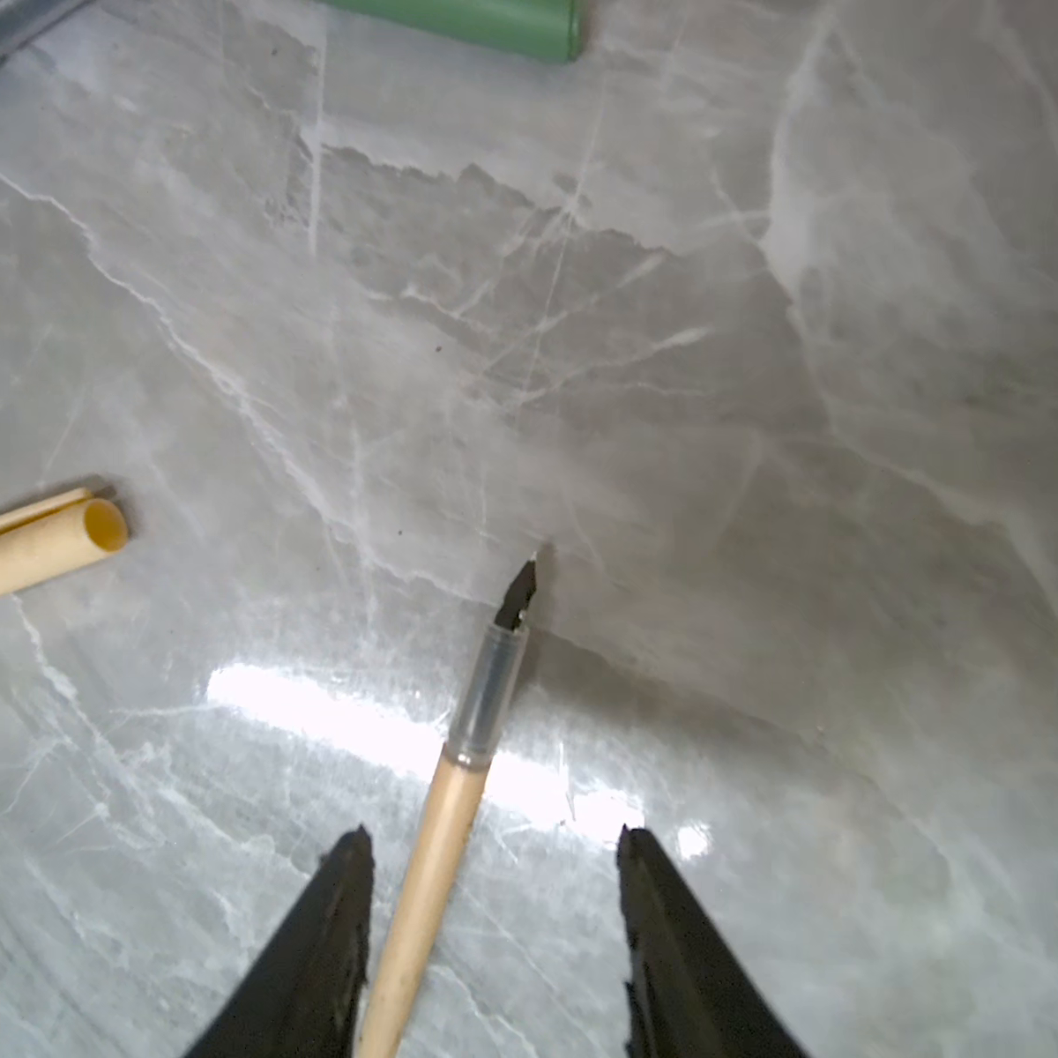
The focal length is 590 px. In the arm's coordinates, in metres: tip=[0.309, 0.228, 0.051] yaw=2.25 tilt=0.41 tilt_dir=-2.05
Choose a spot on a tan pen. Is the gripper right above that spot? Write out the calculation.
Tan pen: pixel (480, 714)
Spot straight below the gripper: (520, 746)
Offset right in the image ≈ -0.007 m
Offset up in the image ≈ 0.008 m
Image right, in the arm's axes = (cos(yaw), sin(yaw)) = (cos(2.25), sin(2.25)) = (-0.628, 0.778)
Image up, in the arm's axes = (-sin(yaw), cos(yaw)) = (-0.778, -0.628)
Move = offset right * image right + offset up * image up = -0.007 * (-0.628, 0.778) + 0.008 * (-0.778, -0.628) = (-0.002, -0.010) m
Target = tip + move = (0.309, 0.228) + (-0.002, -0.010) = (0.307, 0.218) m
Distance to move = sqrt((-0.002)^2 + (-0.010)^2) = 0.010 m
Lined up (within 0.02 m)? 0.010 < 0.02, so yes
